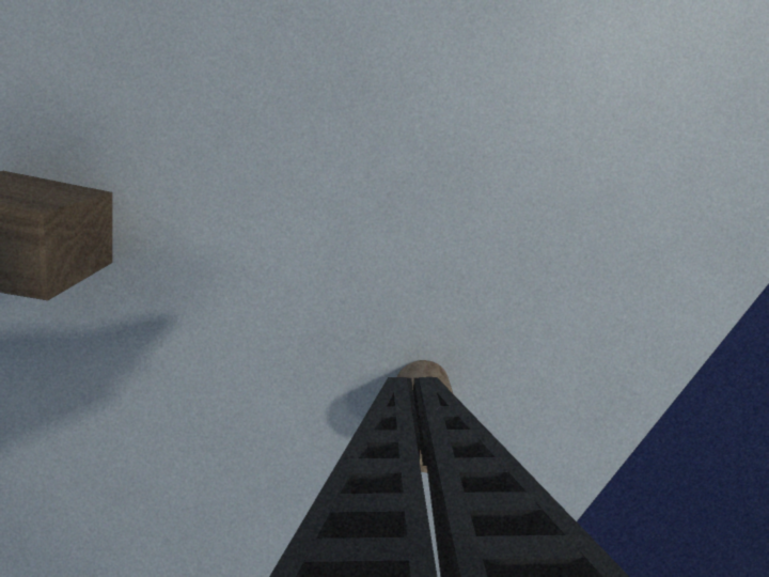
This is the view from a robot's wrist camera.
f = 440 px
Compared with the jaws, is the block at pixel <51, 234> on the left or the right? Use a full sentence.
The block at pixel <51, 234> lies to the gripper's left.
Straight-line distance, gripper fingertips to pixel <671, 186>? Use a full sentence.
The distance separating pixel <671, 186> from the fingertips is 24.6cm.
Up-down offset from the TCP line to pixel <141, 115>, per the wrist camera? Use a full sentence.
In the wrist camera image, the vertical offset of pixel <141, 115> from the gripper's pointing line is 5.8cm up.
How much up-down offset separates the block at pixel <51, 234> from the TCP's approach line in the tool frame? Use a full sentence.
The up/down offset of the block at pixel <51, 234> from the tool axis, in the gripper's frame, is 0.8cm up.
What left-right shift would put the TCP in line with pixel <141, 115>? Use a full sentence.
For the fingers to line up with pixel <141, 115>, the hand should shift 13.6cm left.
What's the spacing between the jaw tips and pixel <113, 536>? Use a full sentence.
Pixel <113, 536> is located 37.1cm from the end effector's fingertips.
